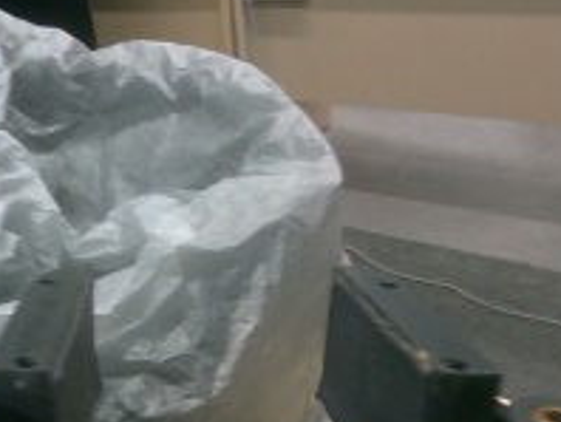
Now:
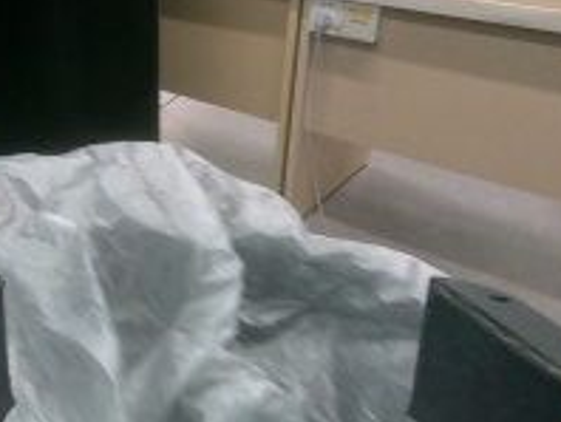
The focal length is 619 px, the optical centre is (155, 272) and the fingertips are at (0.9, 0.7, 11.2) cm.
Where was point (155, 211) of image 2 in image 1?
out of view
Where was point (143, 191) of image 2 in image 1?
out of view
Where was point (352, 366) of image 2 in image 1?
[115, 150]
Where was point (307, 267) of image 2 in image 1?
[73, 82]
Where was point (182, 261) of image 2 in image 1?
out of view
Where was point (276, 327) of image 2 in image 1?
[58, 136]
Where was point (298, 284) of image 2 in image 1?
[71, 97]
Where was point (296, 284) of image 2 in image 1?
[69, 98]
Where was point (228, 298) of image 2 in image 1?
out of view
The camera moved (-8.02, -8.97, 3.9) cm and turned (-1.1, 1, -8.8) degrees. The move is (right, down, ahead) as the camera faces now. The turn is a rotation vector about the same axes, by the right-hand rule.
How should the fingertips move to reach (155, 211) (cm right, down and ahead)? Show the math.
Match in image 1: out of view, so can't triangulate
Depth ~ 21.5 cm
Right of the camera = (x - centre x) * depth / focal length = (155 - 155) * 21.5 / 619 = 0.0 cm
Down from the camera = (y - centre y) * depth / focal length = (211 - 272) * 21.5 / 619 = -2.1 cm
Offset = (right, down, depth) - fingertips = (0.0, -2.1, 21.5) - (0.9, 0.7, 11.2) = (-0.9, -2.8, 10.3) cm
Would the fingertips close on that exact spot? no
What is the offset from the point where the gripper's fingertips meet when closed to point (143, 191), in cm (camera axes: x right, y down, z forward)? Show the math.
Match in image 1: out of view, so can't triangulate
Depth ~ 21.7 cm
Right of the camera = (x - centre x) * depth / focal length = (143 - 155) * 21.7 / 619 = -0.4 cm
Down from the camera = (y - centre y) * depth / focal length = (191 - 272) * 21.7 / 619 = -2.8 cm
Offset = (right, down, depth) - fingertips = (-0.4, -2.8, 21.7) - (0.9, 0.7, 11.2) = (-1.3, -3.5, 10.5) cm
Would the fingertips close on that exact spot? no
